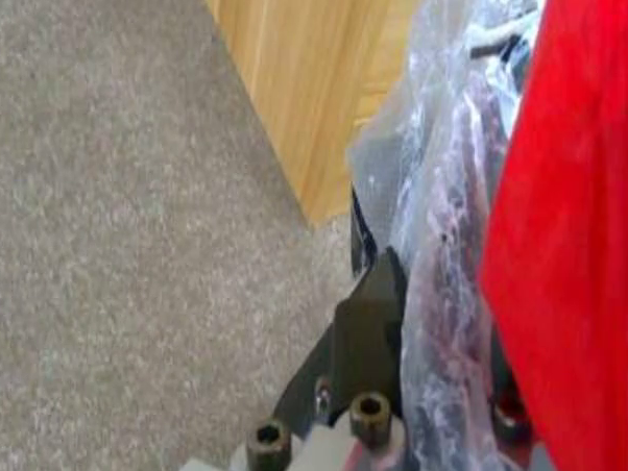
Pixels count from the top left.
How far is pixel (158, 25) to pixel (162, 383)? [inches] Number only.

12

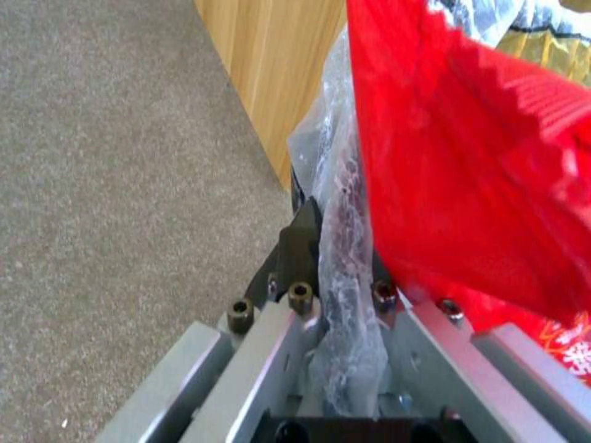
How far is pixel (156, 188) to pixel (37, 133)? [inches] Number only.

6

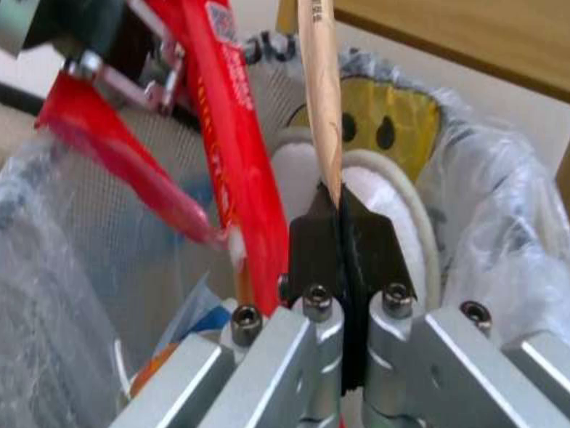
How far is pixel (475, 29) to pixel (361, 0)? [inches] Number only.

5

